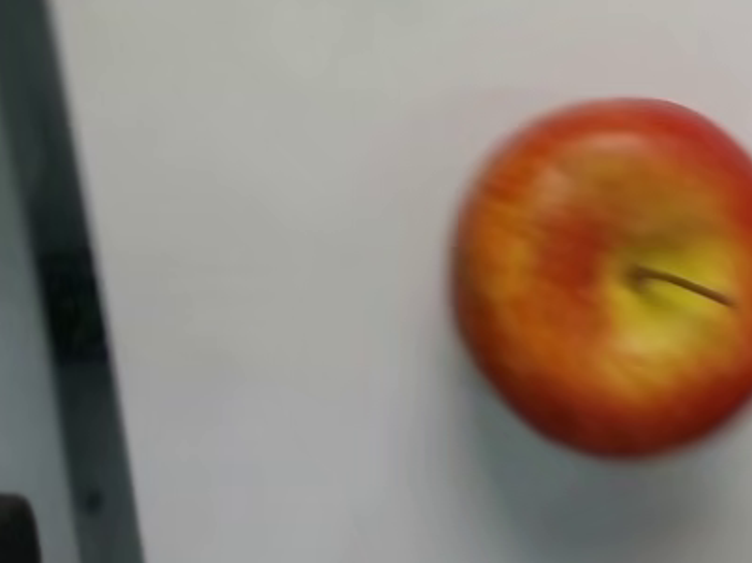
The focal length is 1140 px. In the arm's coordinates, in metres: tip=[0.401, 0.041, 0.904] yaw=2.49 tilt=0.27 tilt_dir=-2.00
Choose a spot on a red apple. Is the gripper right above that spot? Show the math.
Red apple: pixel (627, 275)
Going straight down, the gripper lands at: (490, 291)
Gap right in the image ≈ 0.028 m
Gap up in the image ≈ 0.003 m
Image right, in the arm's axes = (cos(yaw), sin(yaw)) = (cos(2.49), sin(2.49)) = (-0.795, 0.606)
Image up, in the arm's axes = (-sin(yaw), cos(yaw)) = (-0.606, -0.795)
Move = gap right × image right + gap up × image up = 0.028 × (-0.795, 0.606) + 0.003 × (-0.606, -0.795) = (-0.024, 0.015) m
New position = tip + move = (0.401, 0.041) + (-0.024, 0.015) = (0.377, 0.056) m
Length of the move = √((-0.024)² + 0.015²) = 0.028 m
Lined up (within 0.02 m)? 0.028 ≥ 0.02, so no
